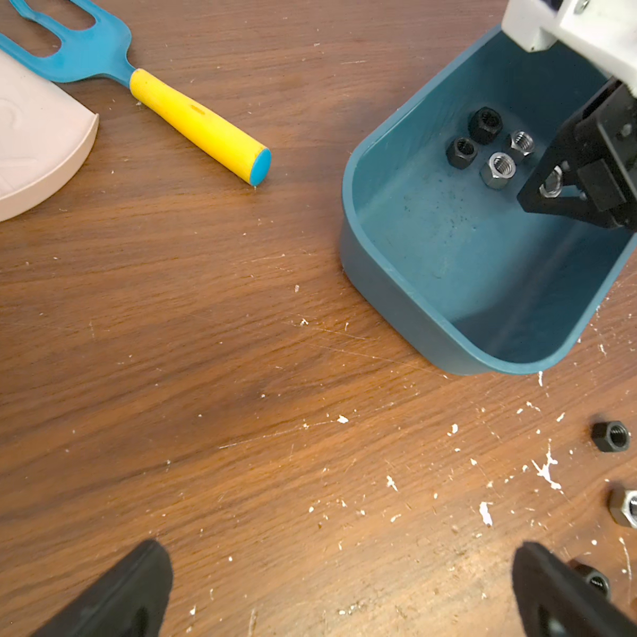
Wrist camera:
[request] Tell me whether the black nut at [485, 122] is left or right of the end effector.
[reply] Right, as far as I can tell.
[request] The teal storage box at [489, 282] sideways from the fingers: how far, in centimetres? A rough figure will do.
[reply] Should be 12 cm to the right.
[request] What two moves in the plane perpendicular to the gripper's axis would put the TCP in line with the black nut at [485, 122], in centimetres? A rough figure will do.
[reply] In the gripper's own frame, pointing the fingers straight at the black nut at [485, 122] calls for a shift of 13 cm to the right and 11 cm up.
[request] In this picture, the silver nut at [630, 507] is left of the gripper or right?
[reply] Confirmed: right.
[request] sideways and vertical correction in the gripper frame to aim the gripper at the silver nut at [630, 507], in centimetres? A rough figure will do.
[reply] The gripper should go 22 cm to the right and 13 cm down.
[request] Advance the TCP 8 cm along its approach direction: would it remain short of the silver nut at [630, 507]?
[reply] Yes
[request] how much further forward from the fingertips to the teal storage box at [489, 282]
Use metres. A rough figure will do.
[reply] 0.21 m along the approach axis.
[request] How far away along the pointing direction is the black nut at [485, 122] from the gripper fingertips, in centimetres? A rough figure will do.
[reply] Approximately 30 cm.
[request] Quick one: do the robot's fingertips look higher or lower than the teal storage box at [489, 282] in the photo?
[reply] In the photo, the robot's fingertips appear lower than the teal storage box at [489, 282].
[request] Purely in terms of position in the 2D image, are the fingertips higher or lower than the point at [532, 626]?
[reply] The fingertips are higher in the 2D image.
